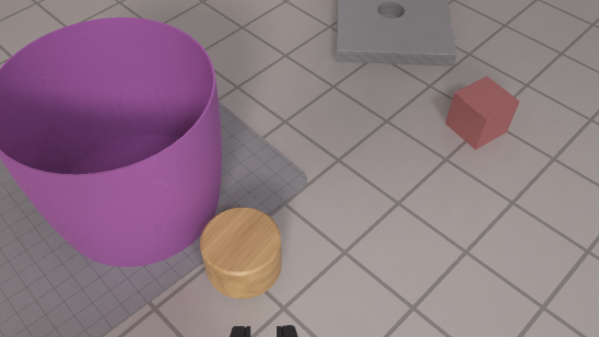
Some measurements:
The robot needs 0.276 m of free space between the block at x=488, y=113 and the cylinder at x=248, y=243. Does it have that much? No.
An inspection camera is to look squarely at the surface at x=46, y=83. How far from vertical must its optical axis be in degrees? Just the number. 88
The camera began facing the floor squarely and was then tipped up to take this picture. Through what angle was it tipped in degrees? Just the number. 40
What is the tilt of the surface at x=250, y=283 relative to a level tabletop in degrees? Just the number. 90
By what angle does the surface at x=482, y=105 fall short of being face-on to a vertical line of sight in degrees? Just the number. 1
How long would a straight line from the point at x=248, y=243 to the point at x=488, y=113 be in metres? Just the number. 0.189
